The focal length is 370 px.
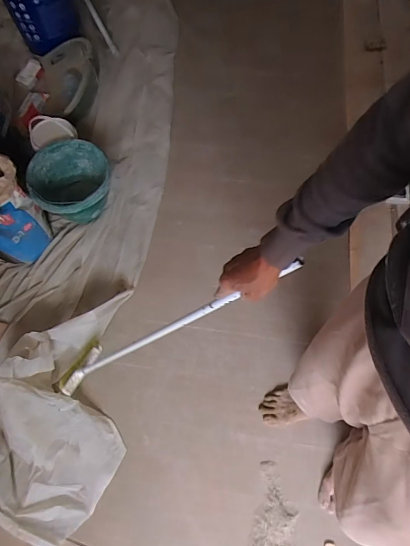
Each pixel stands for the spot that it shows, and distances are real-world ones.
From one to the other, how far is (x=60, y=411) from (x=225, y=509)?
1.725ft

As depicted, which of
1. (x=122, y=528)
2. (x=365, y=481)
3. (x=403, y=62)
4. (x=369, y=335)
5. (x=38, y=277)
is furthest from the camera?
(x=403, y=62)

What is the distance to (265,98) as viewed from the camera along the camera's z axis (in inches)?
59.32

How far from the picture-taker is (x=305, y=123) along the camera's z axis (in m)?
1.507

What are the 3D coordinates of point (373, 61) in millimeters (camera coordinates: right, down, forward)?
(730, -920, 1624)

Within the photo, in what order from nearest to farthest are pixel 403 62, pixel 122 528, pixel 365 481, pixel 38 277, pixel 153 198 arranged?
pixel 365 481, pixel 122 528, pixel 38 277, pixel 153 198, pixel 403 62

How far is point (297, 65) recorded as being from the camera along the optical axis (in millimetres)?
1546

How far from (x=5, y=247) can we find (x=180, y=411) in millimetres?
744

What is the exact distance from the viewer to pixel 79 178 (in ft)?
4.452

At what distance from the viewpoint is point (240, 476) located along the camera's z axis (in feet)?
3.387

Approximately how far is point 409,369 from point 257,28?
1.611 m

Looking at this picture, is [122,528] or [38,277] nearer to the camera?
[122,528]

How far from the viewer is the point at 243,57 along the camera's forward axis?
5.020 feet

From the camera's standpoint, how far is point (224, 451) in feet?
3.468

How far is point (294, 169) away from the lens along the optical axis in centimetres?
141.9

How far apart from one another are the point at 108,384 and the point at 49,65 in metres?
1.338

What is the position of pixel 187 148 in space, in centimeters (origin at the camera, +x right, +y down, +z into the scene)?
(-6.9, -48.4, 145.5)

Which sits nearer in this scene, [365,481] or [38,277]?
[365,481]

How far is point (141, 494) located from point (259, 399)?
41.5 cm

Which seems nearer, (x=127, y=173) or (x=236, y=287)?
(x=236, y=287)

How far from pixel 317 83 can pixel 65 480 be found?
5.519 feet

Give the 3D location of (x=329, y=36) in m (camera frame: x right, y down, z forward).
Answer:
(0.532, -1.008, 1.590)

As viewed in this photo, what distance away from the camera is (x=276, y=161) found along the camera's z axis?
1436 millimetres
